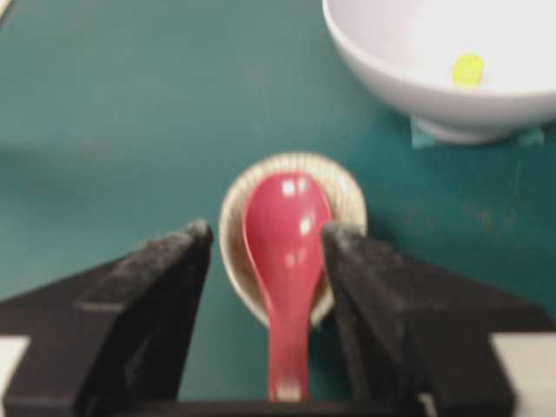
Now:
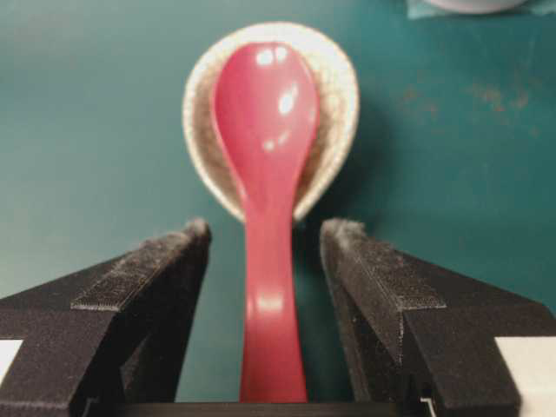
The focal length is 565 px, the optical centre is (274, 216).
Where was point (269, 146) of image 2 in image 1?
[291, 259]
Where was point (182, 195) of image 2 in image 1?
[216, 299]
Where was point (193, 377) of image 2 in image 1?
out of view
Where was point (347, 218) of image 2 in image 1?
hidden
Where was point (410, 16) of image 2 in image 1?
[413, 147]
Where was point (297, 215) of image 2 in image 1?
[314, 319]
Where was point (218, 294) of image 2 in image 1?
[245, 385]
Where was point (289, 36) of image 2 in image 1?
[309, 166]
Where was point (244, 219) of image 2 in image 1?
[268, 322]
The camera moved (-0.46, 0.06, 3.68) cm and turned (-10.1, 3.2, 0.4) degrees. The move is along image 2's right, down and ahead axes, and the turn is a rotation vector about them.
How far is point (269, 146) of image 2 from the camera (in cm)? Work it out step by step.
Match in image 1: (291, 259)
Lens distortion: small
Without the rotation = (291, 259) rotated by (10.1, -3.2, -0.4) degrees = (259, 159)
Parallax in y = 159 − 146 = 13 px
Pixels from centre = 159 − 216 = -57 px
Depth = (focal length × move down − pixels from centre × move ahead) ÷ parallax = (565 × 0.06 − (-57) × 3.68) ÷ 13 = (33.9 − (-209.76)) ÷ 13 = 243.66 ÷ 13 = 18.7 cm
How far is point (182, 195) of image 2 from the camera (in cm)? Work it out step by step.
Match in image 1: (216, 299)
Lens distortion: small
Without the rotation = (216, 299) rotated by (10.1, -3.2, -0.4) degrees = (185, 200)
Parallax in y = 200 − 195 = 5 px, too small to triangulate
Estimated depth ≈ 21.2 cm
